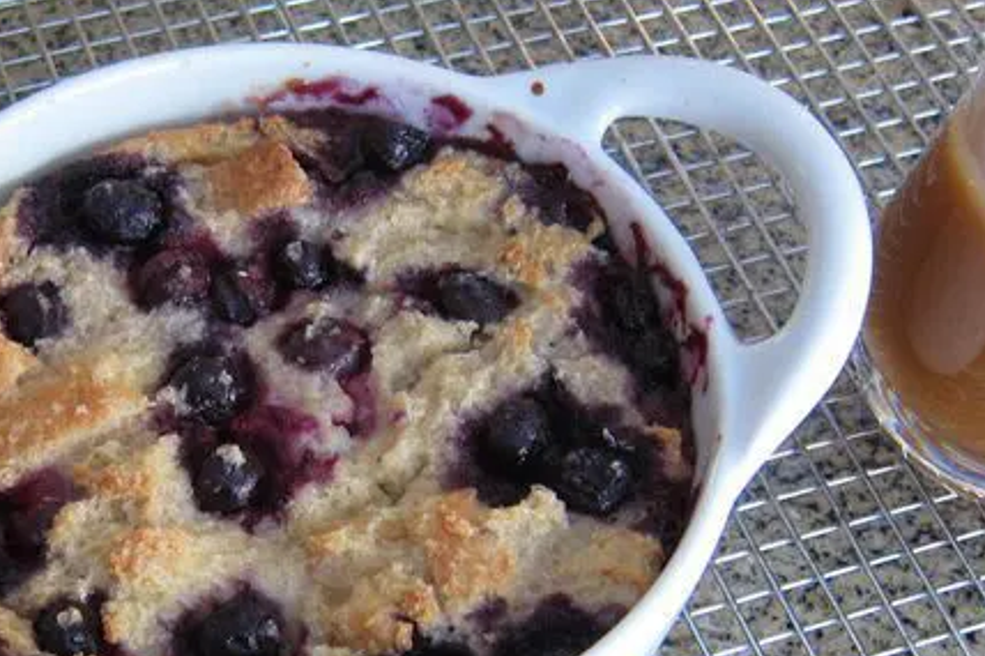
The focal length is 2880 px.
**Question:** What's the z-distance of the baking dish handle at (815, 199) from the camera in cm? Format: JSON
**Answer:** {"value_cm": 39.9}

